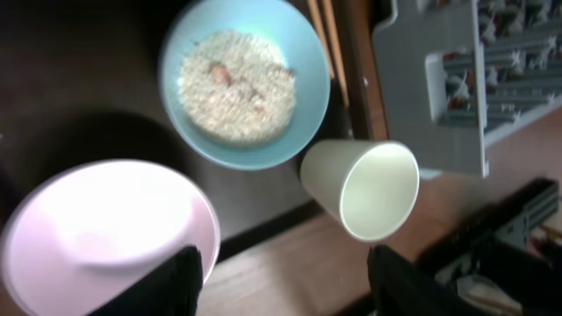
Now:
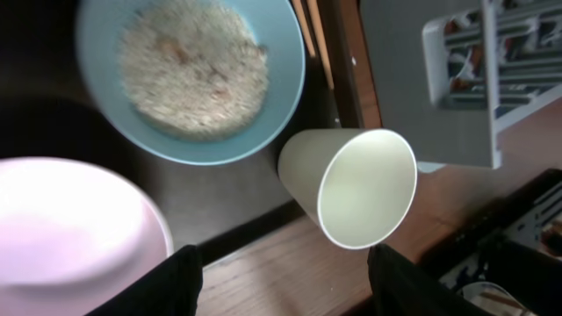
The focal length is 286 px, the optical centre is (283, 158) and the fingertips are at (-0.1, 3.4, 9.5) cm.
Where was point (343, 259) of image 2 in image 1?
[352, 254]
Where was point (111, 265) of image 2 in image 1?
[162, 251]
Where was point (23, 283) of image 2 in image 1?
[90, 262]
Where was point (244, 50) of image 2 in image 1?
[278, 73]
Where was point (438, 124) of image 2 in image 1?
[437, 137]
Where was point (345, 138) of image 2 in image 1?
[362, 151]
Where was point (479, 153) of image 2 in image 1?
[471, 163]
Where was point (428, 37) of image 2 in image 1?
[430, 66]
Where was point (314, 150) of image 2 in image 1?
[335, 159]
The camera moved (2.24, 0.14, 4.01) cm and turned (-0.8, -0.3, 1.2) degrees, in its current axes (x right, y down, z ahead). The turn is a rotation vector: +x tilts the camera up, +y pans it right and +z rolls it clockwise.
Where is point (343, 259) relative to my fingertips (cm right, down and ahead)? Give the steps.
Match in image 1: (352, 254)
Lens distortion: small
With the camera's turn undone = (352, 254) rotated by (0.8, 0.3, -1.2) degrees = (355, 248)
Shift in x = 355 - 343 = 12 px
Pixels from centre = 355 - 283 = 72 px
Depth = (focal length * move right - pixels from centre * move ahead) / shift = (286 * 2.24 - 72 * 4.01) / 12 = (640.64 - 288.72) / 12 = 351.92 / 12 = 29.3 cm
Right of the camera = (x - centre x) * depth / focal length = (343 - 283) * 29.3 / 286 = 6.1 cm
Down from the camera = (y - centre y) * depth / focal length = (259 - 158) * 29.3 / 286 = 10.3 cm
From the fingertips = (right, down, depth) - fingertips = (6.1, 10.3, 29.3) - (-0.1, 3.4, 9.5) = (6.2, 6.9, 19.8) cm
Would the fingertips close on that exact spot? no
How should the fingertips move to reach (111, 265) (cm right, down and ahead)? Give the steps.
Match in image 1: (162, 251)
Lens distortion: small
With the camera's turn undone = (162, 251) rotated by (0.8, 0.3, -1.2) degrees = (166, 249)
Shift in x = 166 - 111 = 55 px
Pixels from centre = 166 - 283 = -117 px
Depth = (focal length * move right - pixels from centre * move ahead) / shift = (286 * 2.24 - (-117) * 4.01) / 55 = (640.64 - (-469.17)) / 55 = 1109.81 / 55 = 20.2 cm
Right of the camera: about -12.3 cm
Down from the camera: about 7.6 cm
From the fingertips = (right, down, depth) - fingertips = (-12.3, 7.6, 20.2) - (-0.1, 3.4, 9.5) = (-12.2, 4.2, 10.7) cm
Would the fingertips close on that exact spot? no
